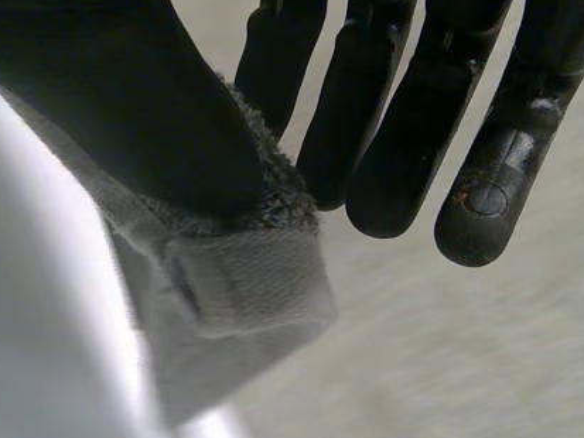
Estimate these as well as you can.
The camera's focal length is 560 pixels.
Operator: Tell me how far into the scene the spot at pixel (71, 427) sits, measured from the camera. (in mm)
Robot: Its depth is about 452mm.
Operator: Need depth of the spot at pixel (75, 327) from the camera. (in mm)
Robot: Roughly 529mm from the viewpoint.
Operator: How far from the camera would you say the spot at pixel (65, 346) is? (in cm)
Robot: Maybe 50.4cm.
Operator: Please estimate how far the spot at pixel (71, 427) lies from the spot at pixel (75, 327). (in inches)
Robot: roughly 4.2in
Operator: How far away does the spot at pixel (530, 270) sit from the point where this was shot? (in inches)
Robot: About 22.3in.
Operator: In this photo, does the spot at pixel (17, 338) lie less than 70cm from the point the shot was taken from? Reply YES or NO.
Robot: YES
